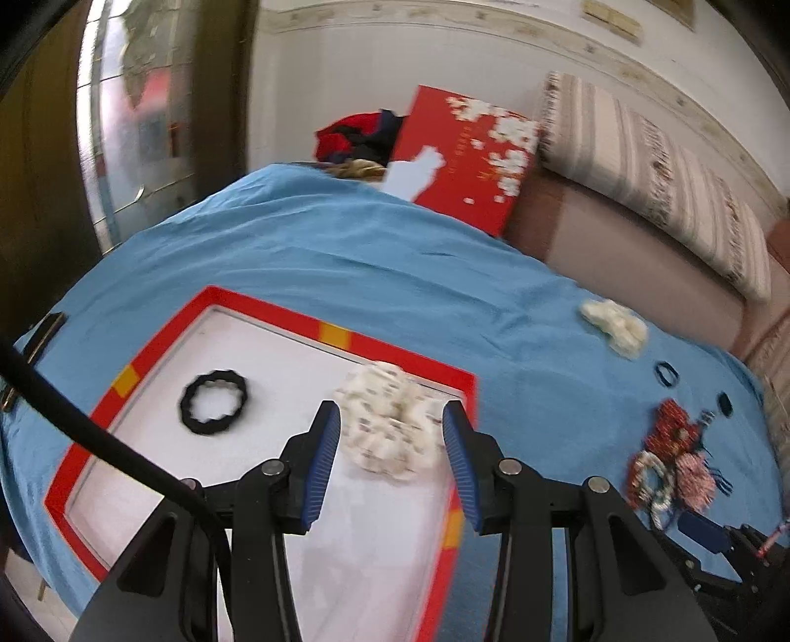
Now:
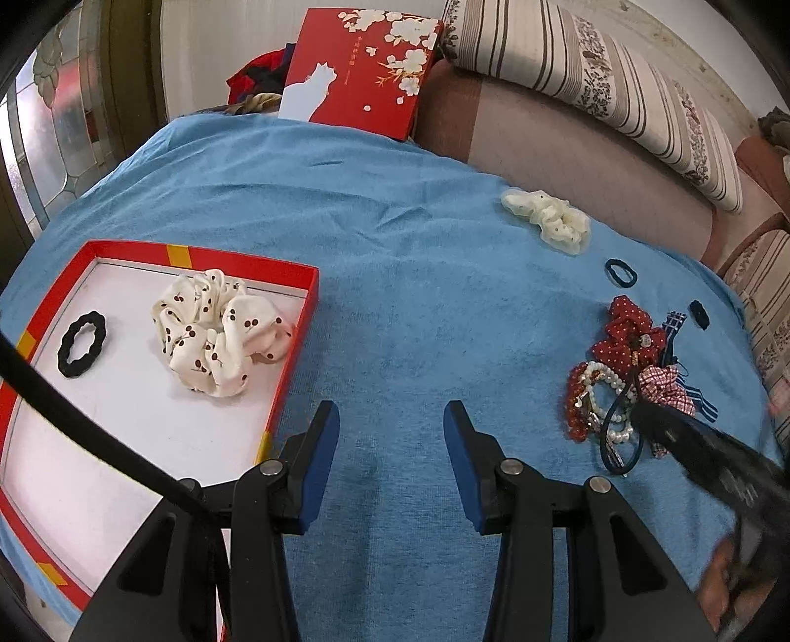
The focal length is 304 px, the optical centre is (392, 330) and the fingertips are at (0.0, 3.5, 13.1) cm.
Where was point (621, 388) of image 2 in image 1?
[664, 472]
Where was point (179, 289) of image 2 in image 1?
[369, 381]
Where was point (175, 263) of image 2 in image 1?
[326, 341]
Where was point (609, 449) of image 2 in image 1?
[652, 516]
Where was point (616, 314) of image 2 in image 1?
[663, 413]
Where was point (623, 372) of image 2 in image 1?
[666, 459]
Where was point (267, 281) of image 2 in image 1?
[430, 379]
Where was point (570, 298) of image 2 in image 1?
[631, 400]
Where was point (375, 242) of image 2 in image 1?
[496, 347]
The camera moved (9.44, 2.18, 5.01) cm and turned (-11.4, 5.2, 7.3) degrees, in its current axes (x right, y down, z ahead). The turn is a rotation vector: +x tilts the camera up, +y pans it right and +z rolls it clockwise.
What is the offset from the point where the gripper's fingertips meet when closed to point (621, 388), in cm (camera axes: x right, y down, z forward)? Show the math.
In image 1: (664, 472)
Lens distortion: too large to triangulate
Depth by eye ≈ 20.3 cm
Right of the camera ≈ 19.7 cm
Down from the camera ≈ 4.9 cm
From the fingertips = (right, down, depth) - fingertips = (19.7, 4.9, 20.3) - (0.0, 3.5, 13.1) = (19.7, 1.4, 7.2) cm
Between the fingers? no
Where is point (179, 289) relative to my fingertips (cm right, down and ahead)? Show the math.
In image 1: (369, 381)
Lens distortion: too large to triangulate
Depth by eye ≈ 14.9 cm
Right of the camera ≈ -12.9 cm
Down from the camera ≈ -2.5 cm
From the fingertips = (right, down, depth) - fingertips = (-12.9, -2.5, 14.9) - (0.0, 3.5, 13.1) = (-12.9, -6.0, 1.8) cm
Between the fingers? no
